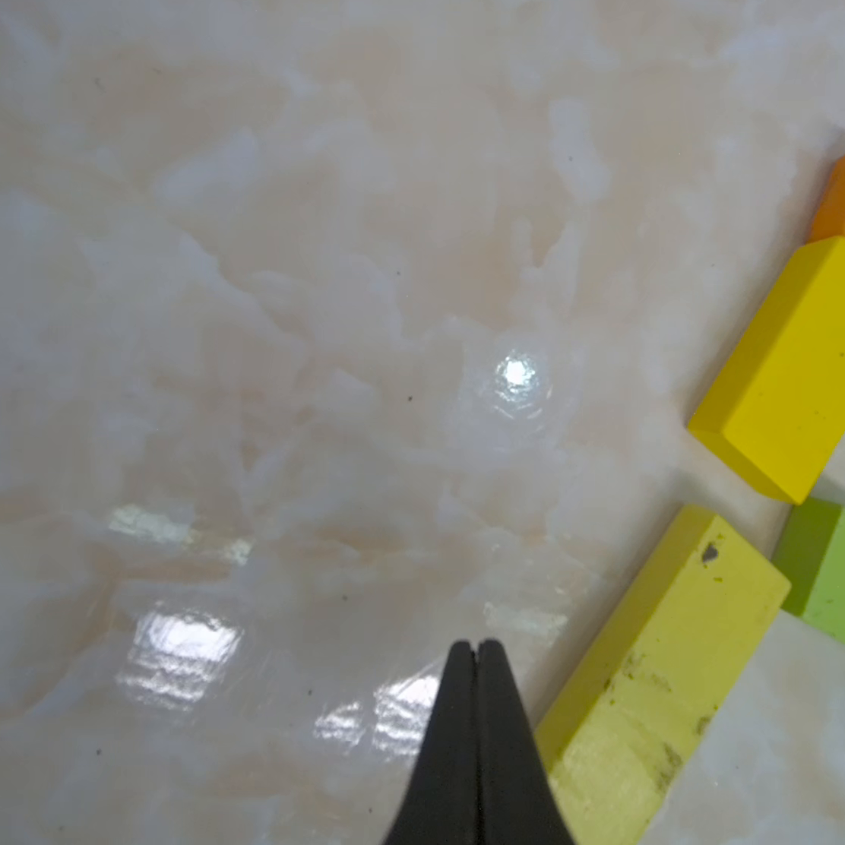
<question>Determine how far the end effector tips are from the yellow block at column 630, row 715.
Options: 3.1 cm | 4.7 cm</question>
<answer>4.7 cm</answer>
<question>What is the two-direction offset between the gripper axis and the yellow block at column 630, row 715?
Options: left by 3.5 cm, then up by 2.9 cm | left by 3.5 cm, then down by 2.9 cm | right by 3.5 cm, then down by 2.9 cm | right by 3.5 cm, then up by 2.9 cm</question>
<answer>right by 3.5 cm, then down by 2.9 cm</answer>
